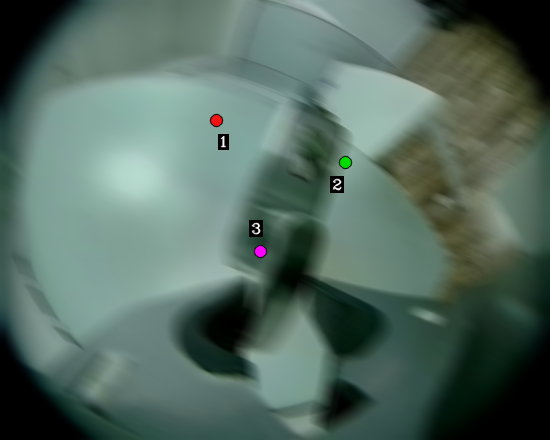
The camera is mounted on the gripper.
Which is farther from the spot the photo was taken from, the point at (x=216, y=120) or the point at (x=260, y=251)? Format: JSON {"answer": "point at (x=216, y=120)"}
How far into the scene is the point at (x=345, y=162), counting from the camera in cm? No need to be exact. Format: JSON {"answer_cm": 48}
